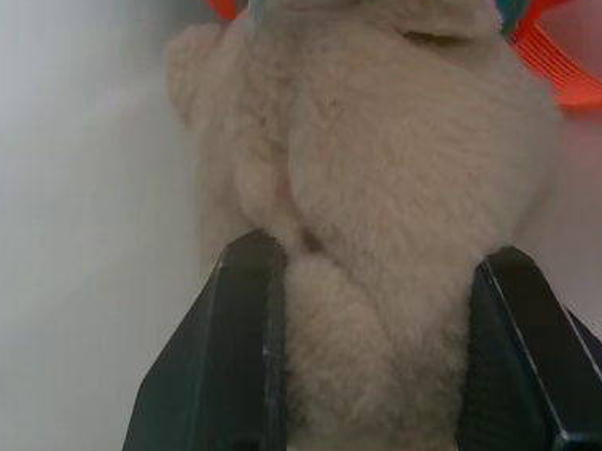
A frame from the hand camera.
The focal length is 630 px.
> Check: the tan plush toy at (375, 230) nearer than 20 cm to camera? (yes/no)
Yes
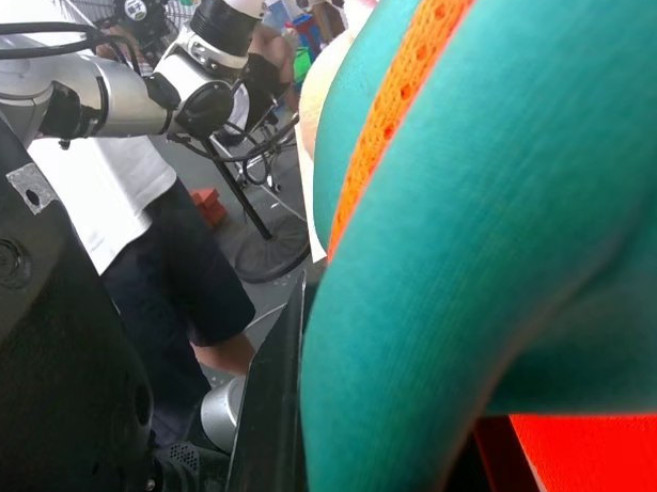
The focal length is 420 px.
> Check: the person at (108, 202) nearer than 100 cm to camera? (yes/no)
Yes
